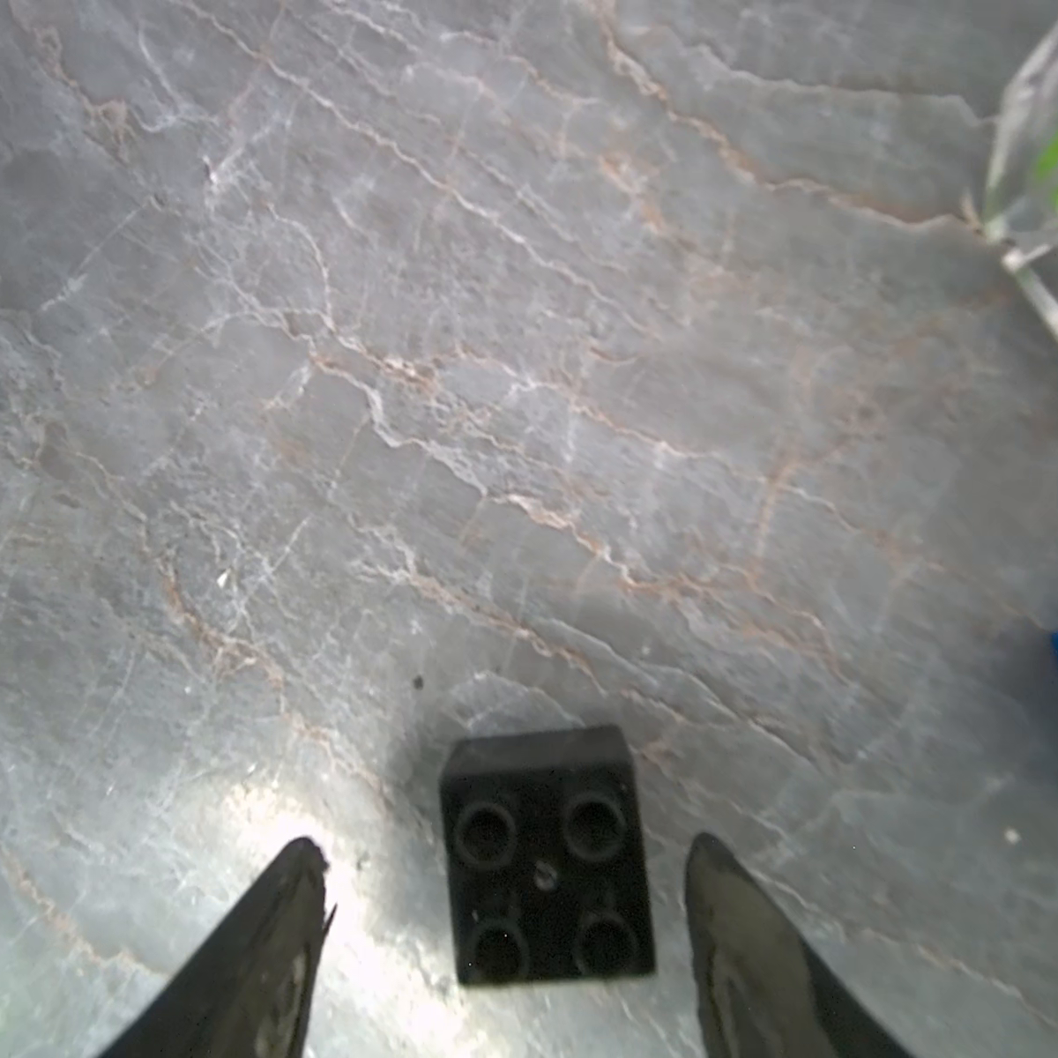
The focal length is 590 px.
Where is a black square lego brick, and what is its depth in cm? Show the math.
Location: (535, 795)
Edge pixels: (448, 867), (643, 848)
Size in pixels = √((643 - 448)² + (867 - 848)²) = 196 px
Actual size ≈ 3.1 cm
Distance = focal length × actual size / size in pixels = 590 × 3.1 / 196 = 9.3 cm
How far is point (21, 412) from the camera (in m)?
0.126
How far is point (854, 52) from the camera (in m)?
0.115
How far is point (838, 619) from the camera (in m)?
0.110
